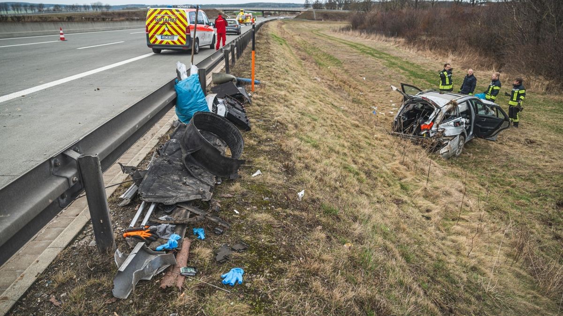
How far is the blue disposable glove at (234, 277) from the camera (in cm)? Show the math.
Edge pixels: (220, 276), (242, 276)
True span ≈ 19.7 cm
Span in pixels = 242 - 220 = 22 px
Focal length ≈ 340 px
Distance from the camera = focal length · true span / span in pixels = 340 · 19.7 / 22 = 304.5 cm
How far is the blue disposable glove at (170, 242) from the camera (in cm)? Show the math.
Edge pixels: (158, 251), (178, 234)
True span ≈ 24.2 cm
Span in pixels = √((178 - 158)² + (251 - 234)²) = 26 px
Distance from the camera = focal length · true span / span in pixels = 340 · 24.2 / 26 = 316.5 cm
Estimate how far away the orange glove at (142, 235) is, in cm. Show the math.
Edge pixels: (122, 233), (158, 236)
True span ≈ 33.9 cm
Span in pixels = √((158 - 122)² + (236 - 233)²) = 36 px
Distance from the camera = focal length · true span / span in pixels = 340 · 33.9 / 36 = 320.2 cm
